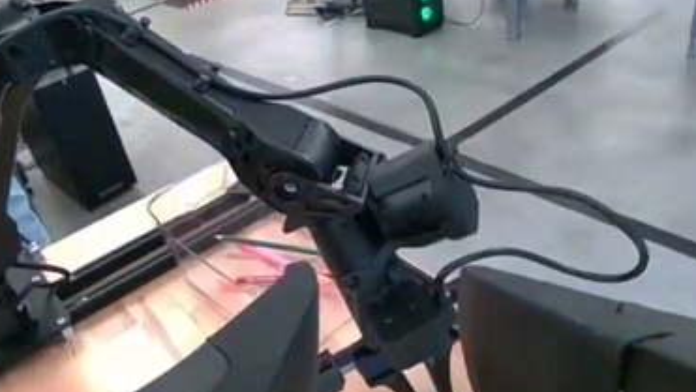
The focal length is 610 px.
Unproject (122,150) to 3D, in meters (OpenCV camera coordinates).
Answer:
(-1.020, -0.204, 2.705)

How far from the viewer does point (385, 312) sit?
18.98 inches

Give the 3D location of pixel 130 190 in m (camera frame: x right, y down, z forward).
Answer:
(-1.005, -0.026, 2.760)

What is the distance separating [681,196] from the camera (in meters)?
2.154

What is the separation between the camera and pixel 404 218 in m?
0.456

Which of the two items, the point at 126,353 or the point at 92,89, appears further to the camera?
the point at 92,89

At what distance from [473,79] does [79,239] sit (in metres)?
2.621

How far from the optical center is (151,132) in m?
3.128

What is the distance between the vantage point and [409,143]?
269.0 centimetres

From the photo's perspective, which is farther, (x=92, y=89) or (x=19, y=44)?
(x=92, y=89)

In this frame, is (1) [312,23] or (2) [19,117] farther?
(1) [312,23]

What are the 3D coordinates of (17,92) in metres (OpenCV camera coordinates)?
(-0.265, -0.083, 0.476)

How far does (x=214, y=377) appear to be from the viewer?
0.066 meters

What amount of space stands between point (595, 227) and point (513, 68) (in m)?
1.379

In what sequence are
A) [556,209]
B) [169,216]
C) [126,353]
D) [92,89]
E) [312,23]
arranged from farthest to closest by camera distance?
[312,23] > [92,89] > [556,209] > [169,216] > [126,353]

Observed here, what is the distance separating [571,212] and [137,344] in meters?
1.807

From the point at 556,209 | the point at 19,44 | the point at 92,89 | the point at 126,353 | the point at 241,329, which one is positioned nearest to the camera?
the point at 241,329

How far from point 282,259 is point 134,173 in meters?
2.221

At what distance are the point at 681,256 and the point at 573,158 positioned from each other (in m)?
0.642

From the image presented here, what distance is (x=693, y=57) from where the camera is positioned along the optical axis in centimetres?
303.5

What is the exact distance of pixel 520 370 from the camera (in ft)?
0.266

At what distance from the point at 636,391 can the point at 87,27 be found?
1.528ft

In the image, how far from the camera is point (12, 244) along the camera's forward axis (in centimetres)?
62.2
